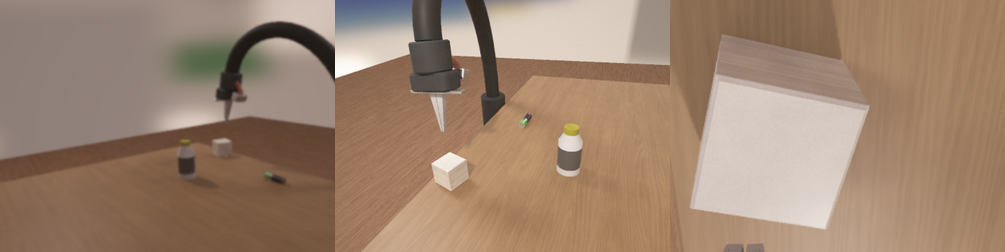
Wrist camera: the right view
1. Looking at this photo, what's the depth of the block seen at (x=777, y=134)? Use cm. A rough figure will do. Don't use digits.
Sixteen centimetres
2. Next: point (x=723, y=11) or point (x=875, y=192), which is closer to the camera?
Point (x=723, y=11)
3. Which sits closer to the camera, point (x=766, y=129) or point (x=979, y=25), in this frame?
Point (x=766, y=129)
4. how far between point (x=723, y=11) and the block seen at (x=777, y=134)
Use cm. A rough figure will do. Don't use digits.
Six centimetres
